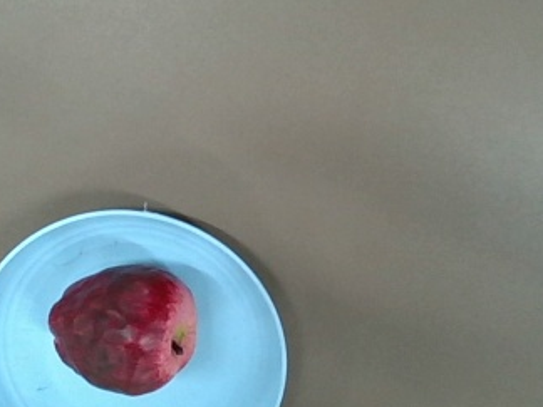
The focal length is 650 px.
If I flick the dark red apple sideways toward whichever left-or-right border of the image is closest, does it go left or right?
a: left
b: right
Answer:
a
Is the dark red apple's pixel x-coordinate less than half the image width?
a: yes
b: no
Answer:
a
